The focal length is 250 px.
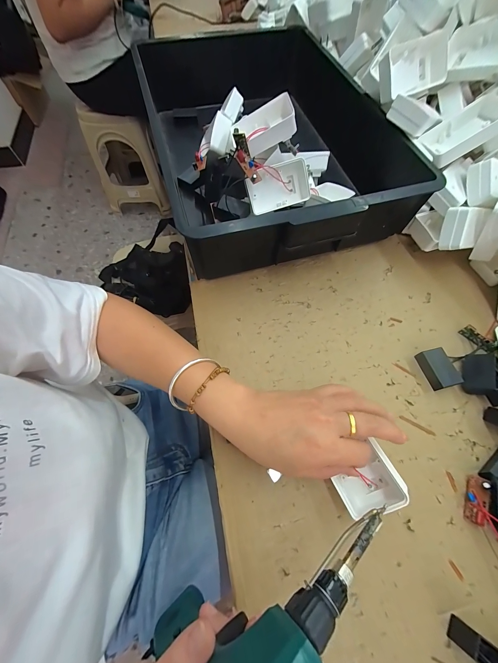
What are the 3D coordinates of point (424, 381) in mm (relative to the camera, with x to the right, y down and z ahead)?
(221, 63, 310)

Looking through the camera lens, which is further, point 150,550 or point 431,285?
point 431,285

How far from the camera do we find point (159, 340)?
258 millimetres

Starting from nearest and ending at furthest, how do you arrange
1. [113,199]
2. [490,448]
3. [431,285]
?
1. [490,448]
2. [431,285]
3. [113,199]

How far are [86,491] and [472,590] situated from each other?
0.35m

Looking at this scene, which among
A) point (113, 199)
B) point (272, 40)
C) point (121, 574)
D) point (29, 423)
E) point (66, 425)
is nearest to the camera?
point (29, 423)

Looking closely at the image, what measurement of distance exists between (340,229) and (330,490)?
29.5cm

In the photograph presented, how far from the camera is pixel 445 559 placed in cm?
23.6

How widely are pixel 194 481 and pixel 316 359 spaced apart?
0.784ft

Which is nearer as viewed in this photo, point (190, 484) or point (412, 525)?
point (412, 525)

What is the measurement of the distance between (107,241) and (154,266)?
3.365ft

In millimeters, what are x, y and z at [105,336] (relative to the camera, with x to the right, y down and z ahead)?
(-147, 5, 252)

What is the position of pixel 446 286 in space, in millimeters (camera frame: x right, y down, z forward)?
(303, -69, 377)

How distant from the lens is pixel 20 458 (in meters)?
0.16

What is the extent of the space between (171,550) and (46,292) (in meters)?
0.31

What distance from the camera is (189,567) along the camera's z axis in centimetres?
28.4

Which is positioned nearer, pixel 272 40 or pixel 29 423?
pixel 29 423

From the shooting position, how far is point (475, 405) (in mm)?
299

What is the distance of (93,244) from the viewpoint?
1462mm

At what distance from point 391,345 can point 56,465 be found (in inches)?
14.63

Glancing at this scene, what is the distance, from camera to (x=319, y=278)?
37.5 cm

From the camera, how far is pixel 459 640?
8.19 inches

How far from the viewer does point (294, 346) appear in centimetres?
32.4
